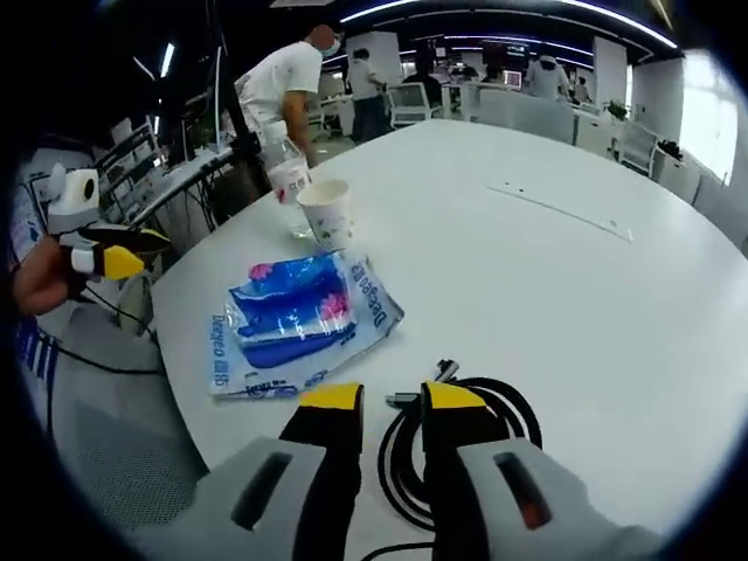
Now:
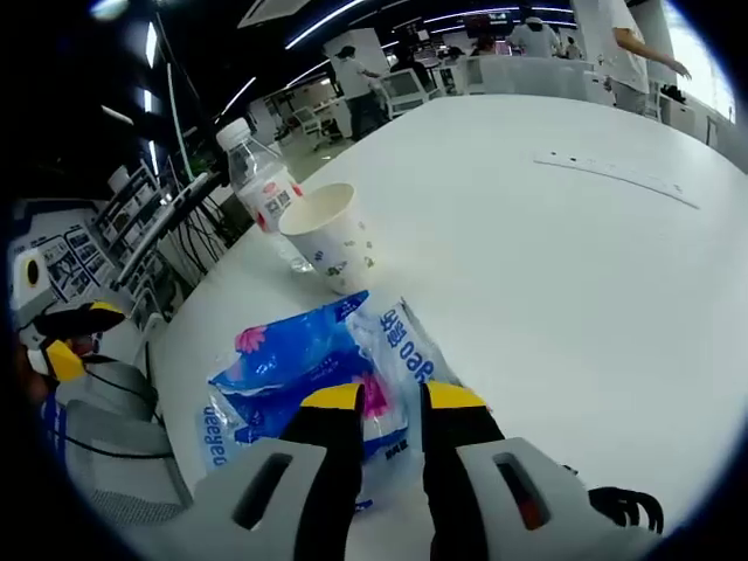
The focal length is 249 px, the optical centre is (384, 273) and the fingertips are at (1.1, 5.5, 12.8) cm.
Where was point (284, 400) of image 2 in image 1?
[282, 304]
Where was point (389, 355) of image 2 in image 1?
[353, 285]
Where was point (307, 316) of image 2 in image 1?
[306, 259]
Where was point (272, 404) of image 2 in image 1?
[272, 308]
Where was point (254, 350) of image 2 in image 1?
[262, 277]
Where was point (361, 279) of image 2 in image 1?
[343, 242]
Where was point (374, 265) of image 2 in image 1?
[352, 237]
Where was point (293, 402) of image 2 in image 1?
[287, 306]
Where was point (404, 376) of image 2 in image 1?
[360, 296]
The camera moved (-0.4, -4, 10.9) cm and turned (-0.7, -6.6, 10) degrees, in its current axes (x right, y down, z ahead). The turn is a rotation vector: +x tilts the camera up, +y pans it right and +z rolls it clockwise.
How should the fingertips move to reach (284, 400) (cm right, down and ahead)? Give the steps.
Match in image 1: (282, 304)
Lens distortion: too large to triangulate
Depth ≈ 13.8 cm
Right of the camera ≈ -6.5 cm
Down from the camera ≈ 8.3 cm
From the fingertips = (right, down, depth) - fingertips = (-6.5, 8.3, 13.8) - (1.1, 5.5, 12.8) = (-7.6, 2.8, 1.0) cm
Between the fingers? no
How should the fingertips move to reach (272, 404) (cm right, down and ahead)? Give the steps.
Match in image 1: (272, 308)
Lens distortion: too large to triangulate
Depth ≈ 14.0 cm
Right of the camera ≈ -7.6 cm
Down from the camera ≈ 9.0 cm
From the fingertips = (right, down, depth) - fingertips = (-7.6, 9.0, 14.0) - (1.1, 5.5, 12.8) = (-8.7, 3.5, 1.2) cm
Between the fingers? no
